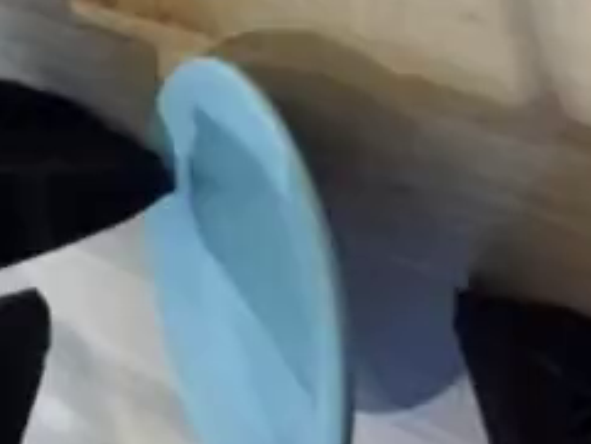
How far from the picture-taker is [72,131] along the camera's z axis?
243 millimetres

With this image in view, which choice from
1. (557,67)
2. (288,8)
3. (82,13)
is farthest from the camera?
(82,13)

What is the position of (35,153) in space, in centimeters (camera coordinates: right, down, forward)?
(-6.4, -1.7, 21.9)

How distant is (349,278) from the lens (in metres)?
0.23

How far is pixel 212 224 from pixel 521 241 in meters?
0.08

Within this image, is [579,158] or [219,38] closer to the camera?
[579,158]

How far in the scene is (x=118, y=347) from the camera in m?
0.32

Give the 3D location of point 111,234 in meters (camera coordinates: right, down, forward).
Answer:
(-0.059, 0.004, 0.286)

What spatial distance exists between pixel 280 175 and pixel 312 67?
0.122 ft

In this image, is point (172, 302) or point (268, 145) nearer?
point (268, 145)

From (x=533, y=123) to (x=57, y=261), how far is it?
7.50 inches

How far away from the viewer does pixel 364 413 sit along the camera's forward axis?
0.25 metres

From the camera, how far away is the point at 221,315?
23.9cm

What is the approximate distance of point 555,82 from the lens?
17.2 cm

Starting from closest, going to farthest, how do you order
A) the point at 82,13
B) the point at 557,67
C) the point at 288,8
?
the point at 557,67
the point at 288,8
the point at 82,13

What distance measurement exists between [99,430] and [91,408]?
0.01 meters

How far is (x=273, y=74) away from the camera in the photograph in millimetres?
213

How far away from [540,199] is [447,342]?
0.05m

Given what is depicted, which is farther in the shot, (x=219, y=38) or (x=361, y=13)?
(x=219, y=38)

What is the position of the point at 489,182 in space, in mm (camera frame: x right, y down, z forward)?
(40, -8, 192)

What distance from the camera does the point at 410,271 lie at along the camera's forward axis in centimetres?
21.7

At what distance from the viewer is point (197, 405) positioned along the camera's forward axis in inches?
10.08

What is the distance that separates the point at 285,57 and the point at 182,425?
0.521ft
